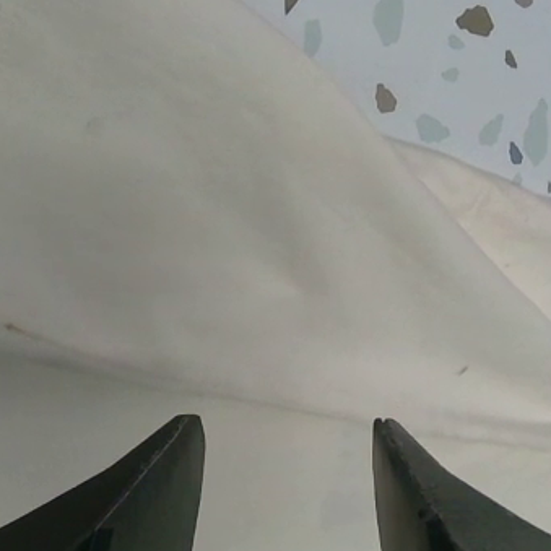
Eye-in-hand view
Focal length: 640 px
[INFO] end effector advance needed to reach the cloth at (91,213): 0.07 m
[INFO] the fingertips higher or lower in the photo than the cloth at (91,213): Lower
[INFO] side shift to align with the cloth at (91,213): Left: 0.06 m
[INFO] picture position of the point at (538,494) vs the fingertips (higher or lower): Lower
